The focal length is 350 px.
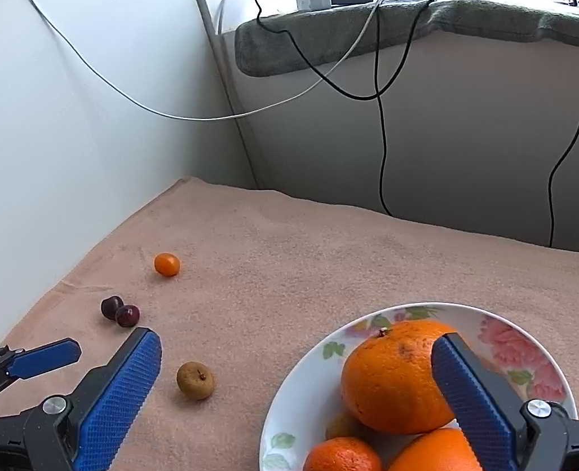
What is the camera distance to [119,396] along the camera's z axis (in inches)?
3.13

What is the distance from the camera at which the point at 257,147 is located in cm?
58.9

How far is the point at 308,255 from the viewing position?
12.58 inches

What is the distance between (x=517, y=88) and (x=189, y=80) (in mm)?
451

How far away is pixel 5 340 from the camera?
0.307 meters

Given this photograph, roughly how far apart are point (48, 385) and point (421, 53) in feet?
1.737

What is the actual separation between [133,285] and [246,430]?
21.8 cm

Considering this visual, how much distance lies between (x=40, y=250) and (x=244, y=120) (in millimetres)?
382

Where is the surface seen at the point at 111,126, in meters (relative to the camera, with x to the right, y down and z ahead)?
(-0.233, -0.142, 0.397)

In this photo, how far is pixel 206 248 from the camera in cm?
37.0

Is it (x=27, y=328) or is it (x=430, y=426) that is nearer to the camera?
(x=430, y=426)

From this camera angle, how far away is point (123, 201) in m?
0.440

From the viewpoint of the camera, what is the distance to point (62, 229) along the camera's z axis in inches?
14.53

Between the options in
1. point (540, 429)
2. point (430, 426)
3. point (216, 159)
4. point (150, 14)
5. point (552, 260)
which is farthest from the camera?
point (216, 159)

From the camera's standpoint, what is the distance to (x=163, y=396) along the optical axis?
239 mm

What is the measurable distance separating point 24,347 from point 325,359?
1.161ft

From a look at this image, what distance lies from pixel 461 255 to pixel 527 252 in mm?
65

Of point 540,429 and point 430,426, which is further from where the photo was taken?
point 430,426

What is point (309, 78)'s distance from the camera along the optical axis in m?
0.442

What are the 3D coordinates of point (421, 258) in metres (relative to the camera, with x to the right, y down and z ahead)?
(0.115, 0.019, 0.287)

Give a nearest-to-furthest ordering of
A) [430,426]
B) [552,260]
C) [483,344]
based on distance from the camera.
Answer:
[430,426], [483,344], [552,260]

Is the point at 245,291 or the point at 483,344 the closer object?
the point at 483,344

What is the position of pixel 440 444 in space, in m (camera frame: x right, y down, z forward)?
(0.067, 0.093, 0.123)
